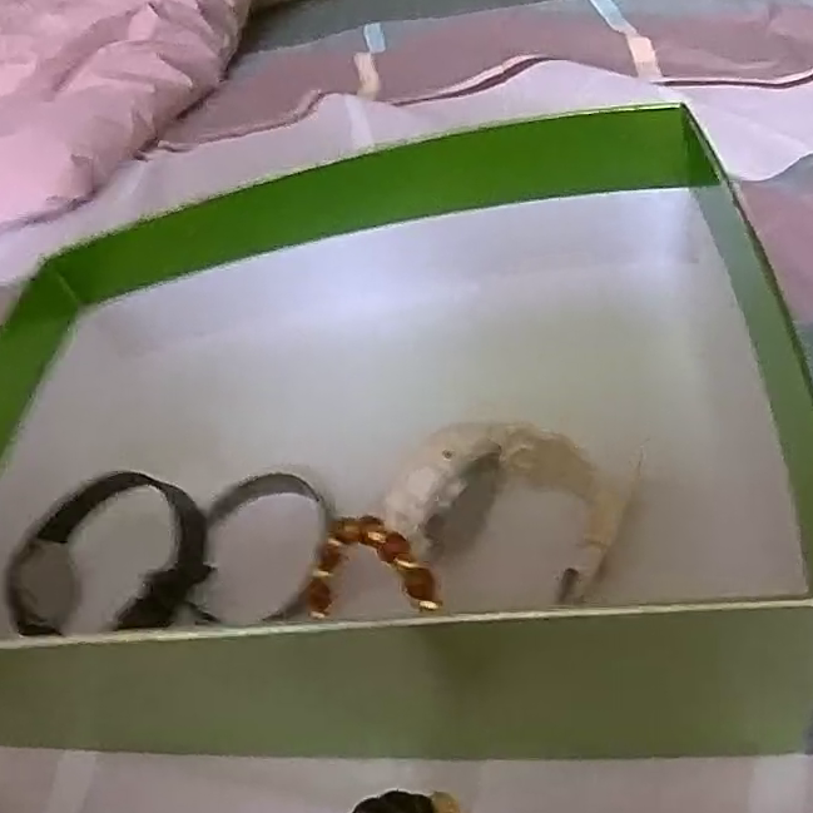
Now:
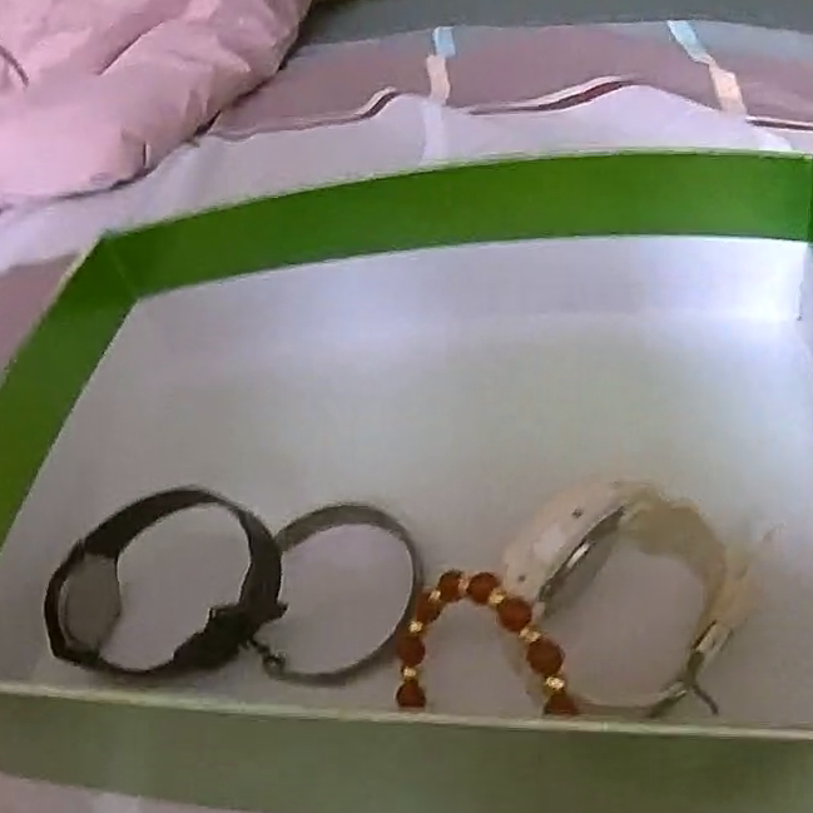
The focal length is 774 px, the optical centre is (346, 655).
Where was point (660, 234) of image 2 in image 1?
[558, 196]
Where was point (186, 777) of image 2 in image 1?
[122, 720]
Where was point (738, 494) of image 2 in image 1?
[628, 429]
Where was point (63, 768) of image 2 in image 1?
[26, 728]
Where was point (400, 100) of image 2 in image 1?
[329, 99]
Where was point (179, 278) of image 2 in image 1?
[117, 288]
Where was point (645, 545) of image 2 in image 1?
[534, 482]
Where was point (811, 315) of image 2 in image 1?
[699, 255]
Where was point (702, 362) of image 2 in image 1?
[597, 313]
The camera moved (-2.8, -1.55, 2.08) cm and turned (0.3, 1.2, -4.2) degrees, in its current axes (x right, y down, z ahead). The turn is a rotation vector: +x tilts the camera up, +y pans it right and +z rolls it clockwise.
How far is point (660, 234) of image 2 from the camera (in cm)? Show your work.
In image 1: (558, 196)
Lens distortion: too large to triangulate
Depth ≈ 21.9 cm
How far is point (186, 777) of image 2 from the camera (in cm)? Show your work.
In image 1: (122, 720)
Lens distortion: small
Without the rotation = (122, 720) rotated by (-0.3, -1.2, 4.2) degrees = (100, 707)
Shift in x = 100 - 186 = -86 px
Pixels from centre = 100 - 346 = -246 px
Depth = (focal length × move right - pixels from centre × move ahead) / shift = (774 × (-2.8) - (-246) × 2.08) / (-86) = (-2167.2 - (-511.68)) / (-86) = -1655.52 / (-86) = 19.3 cm
